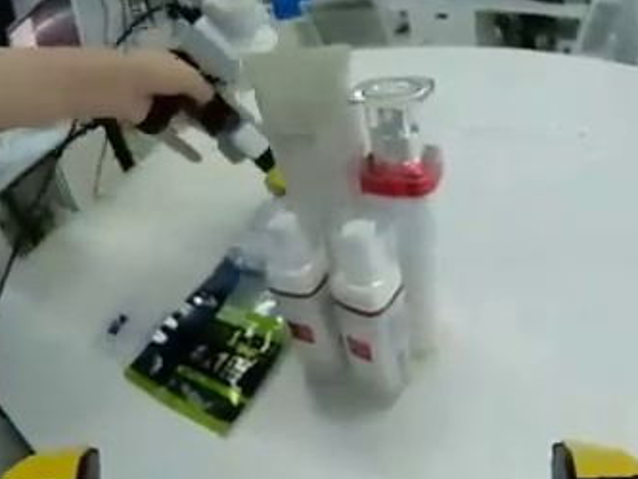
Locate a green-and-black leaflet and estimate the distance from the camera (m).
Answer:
(209, 357), 0.282 m

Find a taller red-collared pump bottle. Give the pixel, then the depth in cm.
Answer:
(397, 205), 19.0 cm

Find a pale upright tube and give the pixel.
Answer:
[305,138]

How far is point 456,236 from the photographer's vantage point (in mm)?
341

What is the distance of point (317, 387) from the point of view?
24.8 centimetres

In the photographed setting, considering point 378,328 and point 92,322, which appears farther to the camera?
point 92,322

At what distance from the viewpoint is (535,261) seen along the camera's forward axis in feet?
0.967

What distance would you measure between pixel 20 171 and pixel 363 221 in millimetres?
561

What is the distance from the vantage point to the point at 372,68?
0.903m

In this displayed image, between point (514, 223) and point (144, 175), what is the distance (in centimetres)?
56.7

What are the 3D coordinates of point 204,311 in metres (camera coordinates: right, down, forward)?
(-0.096, 0.059, 0.325)

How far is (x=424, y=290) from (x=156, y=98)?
262mm

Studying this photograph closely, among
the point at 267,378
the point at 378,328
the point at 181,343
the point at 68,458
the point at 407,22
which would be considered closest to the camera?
the point at 68,458

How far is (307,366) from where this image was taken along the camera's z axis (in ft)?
0.805

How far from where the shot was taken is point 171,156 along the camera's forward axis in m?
0.681

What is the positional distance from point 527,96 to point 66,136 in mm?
758

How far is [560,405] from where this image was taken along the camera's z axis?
0.195 metres

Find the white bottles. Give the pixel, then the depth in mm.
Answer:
(366, 315), 183 mm

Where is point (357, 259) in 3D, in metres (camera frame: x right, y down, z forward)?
(0.016, 0.009, 0.175)

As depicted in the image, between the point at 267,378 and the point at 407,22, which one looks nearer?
the point at 267,378

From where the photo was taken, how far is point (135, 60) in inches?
10.81
